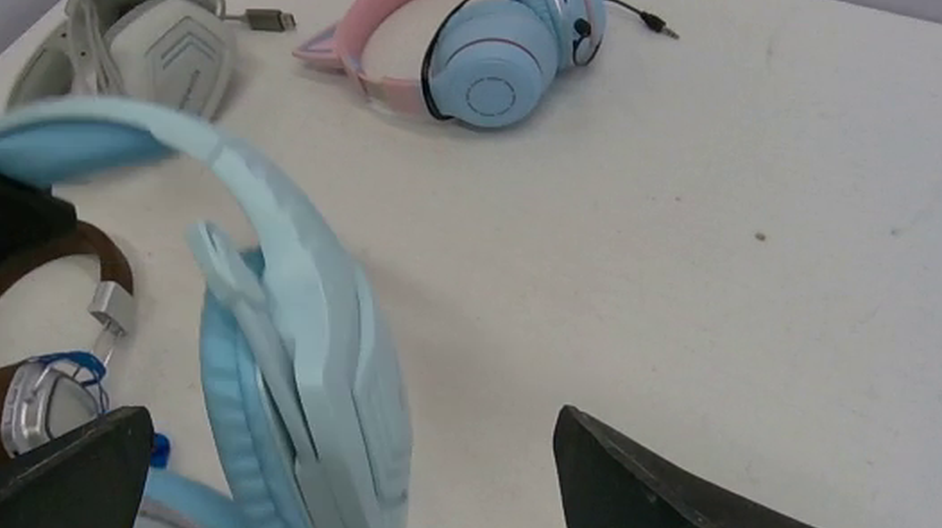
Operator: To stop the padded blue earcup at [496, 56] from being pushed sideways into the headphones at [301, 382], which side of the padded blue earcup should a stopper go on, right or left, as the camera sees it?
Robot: left
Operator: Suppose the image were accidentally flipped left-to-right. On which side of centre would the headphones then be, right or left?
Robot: right
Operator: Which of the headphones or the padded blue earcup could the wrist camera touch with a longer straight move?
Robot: the padded blue earcup
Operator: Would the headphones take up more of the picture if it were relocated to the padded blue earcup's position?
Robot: no
